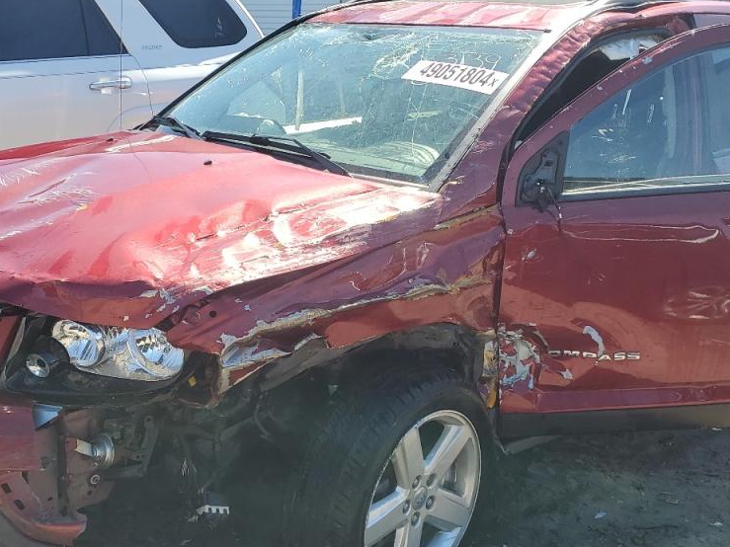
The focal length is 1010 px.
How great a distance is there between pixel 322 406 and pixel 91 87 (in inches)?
166

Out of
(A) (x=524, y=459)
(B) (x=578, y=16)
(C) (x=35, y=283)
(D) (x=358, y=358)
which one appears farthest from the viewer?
(A) (x=524, y=459)

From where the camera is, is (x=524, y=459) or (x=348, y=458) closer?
(x=348, y=458)

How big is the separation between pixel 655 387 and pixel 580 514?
644mm

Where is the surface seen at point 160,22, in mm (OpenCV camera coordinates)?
(-1396, -1713, 6909)

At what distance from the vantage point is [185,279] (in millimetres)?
2466

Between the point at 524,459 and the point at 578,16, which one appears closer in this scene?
the point at 578,16

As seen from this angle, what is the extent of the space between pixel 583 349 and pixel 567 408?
22 centimetres

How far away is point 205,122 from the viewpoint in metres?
3.94

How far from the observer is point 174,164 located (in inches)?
130

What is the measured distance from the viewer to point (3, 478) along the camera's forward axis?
2.45 meters

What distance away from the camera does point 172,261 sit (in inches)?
100.0

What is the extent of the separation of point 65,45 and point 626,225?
4.43 m

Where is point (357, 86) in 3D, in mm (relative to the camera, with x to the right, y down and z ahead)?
(-29, -670, 3638)

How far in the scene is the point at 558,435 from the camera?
11.4ft

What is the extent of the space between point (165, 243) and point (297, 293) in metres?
0.38

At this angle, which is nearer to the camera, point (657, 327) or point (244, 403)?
point (244, 403)

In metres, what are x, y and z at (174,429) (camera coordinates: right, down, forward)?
(-0.51, 0.42, 2.68)

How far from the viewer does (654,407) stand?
357 cm

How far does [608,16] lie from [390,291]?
139 centimetres

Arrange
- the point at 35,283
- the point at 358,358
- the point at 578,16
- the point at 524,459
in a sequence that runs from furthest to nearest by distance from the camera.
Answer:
1. the point at 524,459
2. the point at 578,16
3. the point at 358,358
4. the point at 35,283

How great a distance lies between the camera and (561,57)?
334cm

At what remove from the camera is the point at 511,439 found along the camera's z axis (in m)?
3.36
